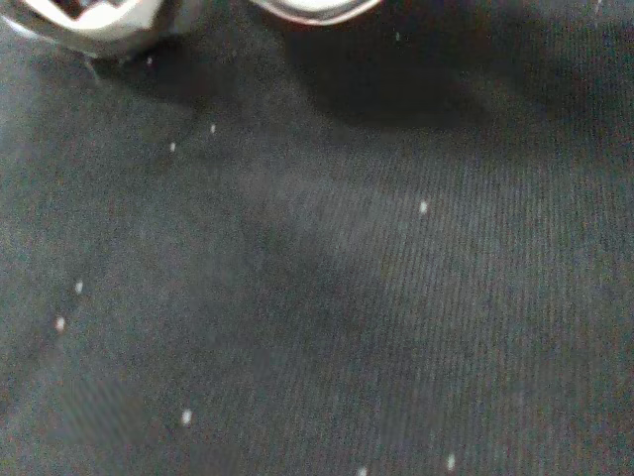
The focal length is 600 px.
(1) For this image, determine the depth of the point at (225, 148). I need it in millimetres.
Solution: It's roughly 101mm from the lens.
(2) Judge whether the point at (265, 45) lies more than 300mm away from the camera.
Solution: No.
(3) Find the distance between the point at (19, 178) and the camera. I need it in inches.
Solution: Estimated at 3.9in.
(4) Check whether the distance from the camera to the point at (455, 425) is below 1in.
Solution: No.
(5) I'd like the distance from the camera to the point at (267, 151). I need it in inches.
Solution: About 3.9in from the camera.
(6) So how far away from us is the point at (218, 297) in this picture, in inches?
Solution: Estimated at 3.2in.
